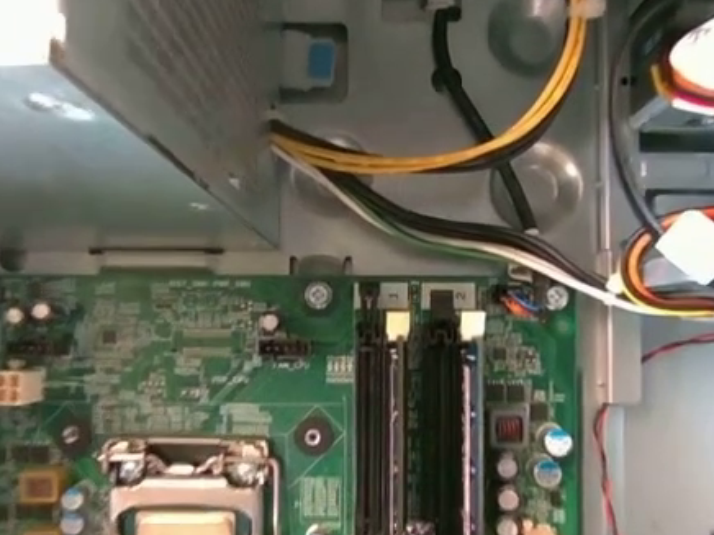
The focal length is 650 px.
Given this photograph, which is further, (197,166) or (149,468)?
(149,468)

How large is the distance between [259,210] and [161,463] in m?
0.083

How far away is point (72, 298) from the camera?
201 millimetres

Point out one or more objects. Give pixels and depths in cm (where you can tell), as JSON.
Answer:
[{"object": "long thin strip", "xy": [390, 432], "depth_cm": 18.7}, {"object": "green motherboard", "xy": [212, 341], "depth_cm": 19.9}, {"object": "bundled coloured cables", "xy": [536, 113]}]

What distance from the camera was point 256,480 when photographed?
0.191 meters

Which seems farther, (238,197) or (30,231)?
(30,231)

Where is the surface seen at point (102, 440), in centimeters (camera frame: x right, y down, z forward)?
(-7.8, 5.3, 19.5)

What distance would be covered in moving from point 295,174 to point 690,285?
4.78 inches

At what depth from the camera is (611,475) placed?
203mm

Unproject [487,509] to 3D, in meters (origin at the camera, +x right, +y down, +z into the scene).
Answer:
(0.038, 0.070, 0.184)

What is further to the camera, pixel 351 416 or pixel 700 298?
pixel 351 416

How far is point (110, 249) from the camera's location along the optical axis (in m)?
0.205

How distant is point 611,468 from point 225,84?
0.164m

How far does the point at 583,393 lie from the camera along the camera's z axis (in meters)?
0.203

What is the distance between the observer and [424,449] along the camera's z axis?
7.26 inches

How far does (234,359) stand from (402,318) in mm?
53

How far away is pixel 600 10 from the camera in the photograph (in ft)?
0.509

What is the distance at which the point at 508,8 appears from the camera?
21.7 centimetres
